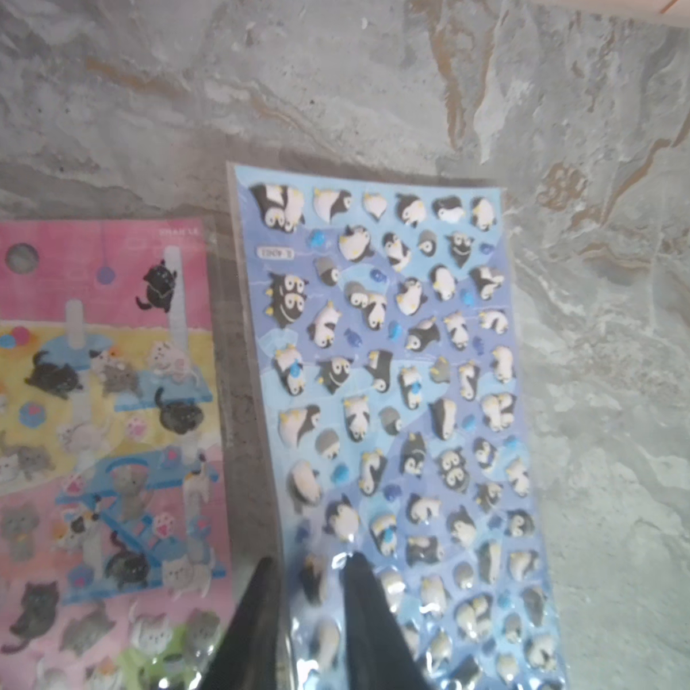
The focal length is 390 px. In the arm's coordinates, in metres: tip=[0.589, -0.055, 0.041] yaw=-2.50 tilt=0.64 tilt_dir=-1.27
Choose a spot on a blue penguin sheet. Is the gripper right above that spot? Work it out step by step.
Blue penguin sheet: pixel (397, 388)
Going straight down, the gripper lands at: (305, 558)
Error right in the image ≈ 0.030 m
Error up in the image ≈ 0.042 m
Image right, in the arm's axes = (cos(yaw), sin(yaw)) = (cos(-2.50), sin(-2.50)) = (-0.801, -0.598)
Image up, in the arm's axes = (-sin(yaw), cos(yaw)) = (0.598, -0.801)
Move = error right × image right + error up × image up = 0.030 × (-0.801, -0.598) + 0.042 × (0.598, -0.801) = (0.001, -0.052) m
New position = tip + move = (0.589, -0.055) + (0.001, -0.052) = (0.590, -0.107) m
Distance to move = √(0.001² + (-0.052)²) = 0.052 m
Lined up (within 0.02 m)? 0.052 ≥ 0.02, so no
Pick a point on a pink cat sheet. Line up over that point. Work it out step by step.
Pink cat sheet: pixel (8, 447)
Going straight down, the gripper lands at: (305, 558)
Error right in the image ≈ -0.075 m
Error up in the image ≈ 0.028 m
Image right, in the arm's axes = (cos(yaw), sin(yaw)) = (cos(-2.50), sin(-2.50)) = (-0.801, -0.598)
Image up, in the arm's axes = (-sin(yaw), cos(yaw)) = (0.598, -0.801)
Move = error right × image right + error up × image up = -0.075 × (-0.801, -0.598) + 0.028 × (0.598, -0.801) = (0.077, 0.022) m
New position = tip + move = (0.589, -0.055) + (0.077, 0.022) = (0.666, -0.033) m
Distance to move = √(0.077² + 0.022²) = 0.080 m
Lined up to begin with (within 0.02 m)? 0.080 ≥ 0.02, so no
